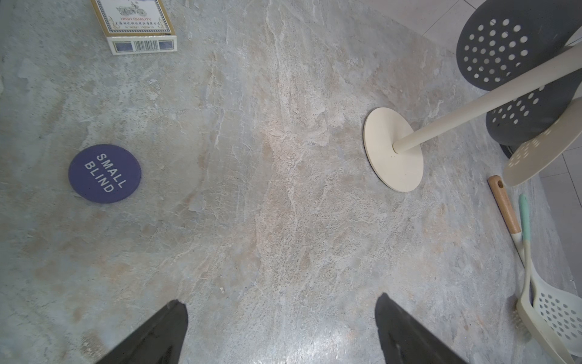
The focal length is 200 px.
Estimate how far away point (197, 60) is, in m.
0.227
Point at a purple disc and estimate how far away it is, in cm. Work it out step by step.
Location: (104, 168)
Endpoints: (104, 144), (104, 203)
Apparent size = 203 - 144 = 59 px
Real size: about 4.7 cm
Distance = focal length * real size / apparent size = 200 * 4.7 / 59 = 15.9 cm
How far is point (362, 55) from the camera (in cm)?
35.9
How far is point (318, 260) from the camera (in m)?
0.235
